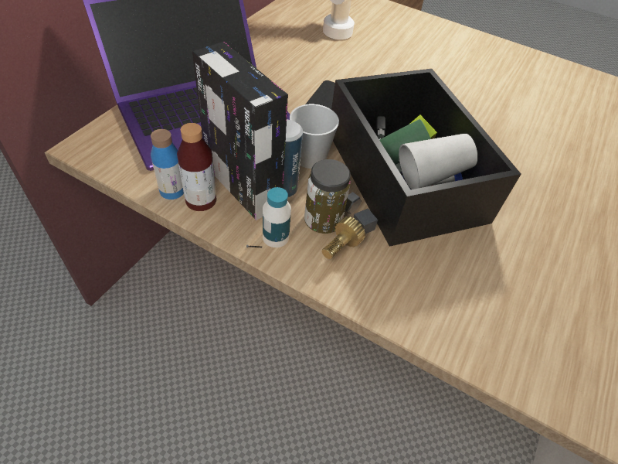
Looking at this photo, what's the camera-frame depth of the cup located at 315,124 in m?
0.875
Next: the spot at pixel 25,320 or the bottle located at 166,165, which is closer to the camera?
bottle located at 166,165
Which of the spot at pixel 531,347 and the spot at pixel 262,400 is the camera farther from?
spot at pixel 262,400
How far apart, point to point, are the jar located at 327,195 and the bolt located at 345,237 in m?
0.077
